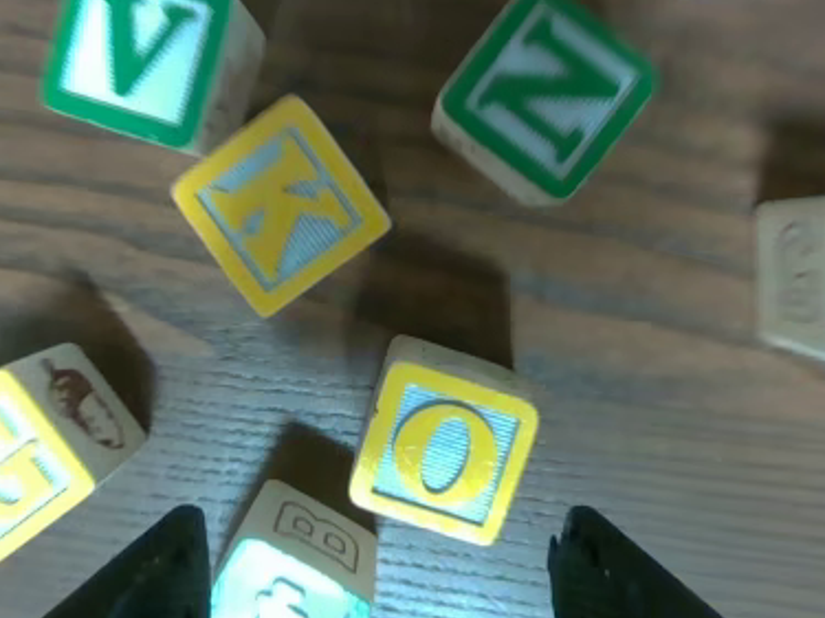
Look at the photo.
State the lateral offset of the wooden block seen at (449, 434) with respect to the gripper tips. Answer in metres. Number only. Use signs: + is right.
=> +0.015
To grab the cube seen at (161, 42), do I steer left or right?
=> left
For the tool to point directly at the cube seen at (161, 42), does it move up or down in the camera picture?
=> up
